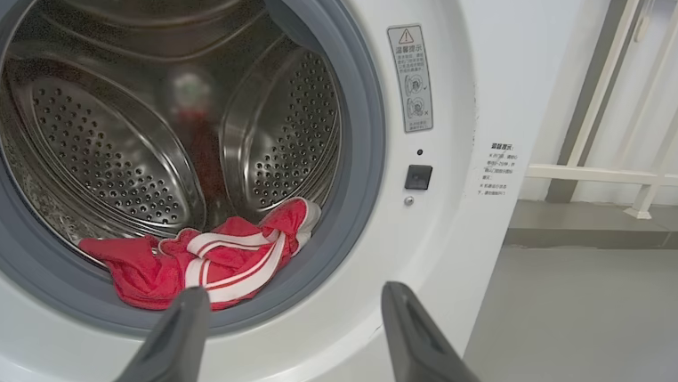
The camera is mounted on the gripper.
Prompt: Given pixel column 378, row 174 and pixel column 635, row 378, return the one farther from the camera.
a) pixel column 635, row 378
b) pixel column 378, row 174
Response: a

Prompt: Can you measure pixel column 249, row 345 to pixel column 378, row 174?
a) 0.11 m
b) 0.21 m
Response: b

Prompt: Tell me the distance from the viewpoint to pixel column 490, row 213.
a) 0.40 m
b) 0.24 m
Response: a

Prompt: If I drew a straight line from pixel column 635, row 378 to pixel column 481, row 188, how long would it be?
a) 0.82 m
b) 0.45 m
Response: a

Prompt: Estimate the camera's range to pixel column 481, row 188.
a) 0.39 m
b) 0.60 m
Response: a

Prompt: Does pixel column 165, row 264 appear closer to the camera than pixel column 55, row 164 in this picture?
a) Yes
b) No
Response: a

